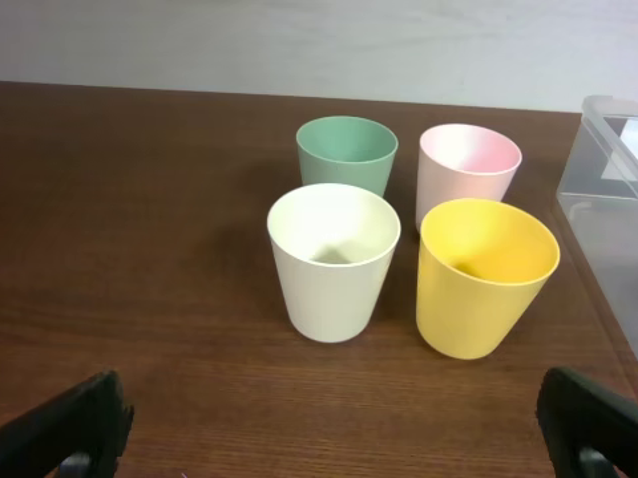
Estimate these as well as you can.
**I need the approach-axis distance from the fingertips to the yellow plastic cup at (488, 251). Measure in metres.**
0.188 m

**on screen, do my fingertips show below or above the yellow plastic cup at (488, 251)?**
Below

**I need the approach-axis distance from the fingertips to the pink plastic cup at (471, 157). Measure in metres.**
0.286 m

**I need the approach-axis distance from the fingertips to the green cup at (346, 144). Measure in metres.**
0.297 m

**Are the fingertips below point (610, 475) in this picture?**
No

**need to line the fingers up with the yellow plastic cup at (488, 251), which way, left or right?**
Right

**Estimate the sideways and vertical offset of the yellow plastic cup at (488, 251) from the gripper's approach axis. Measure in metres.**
Right: 0.102 m; down: 0.063 m

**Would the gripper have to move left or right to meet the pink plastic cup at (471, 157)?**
Right

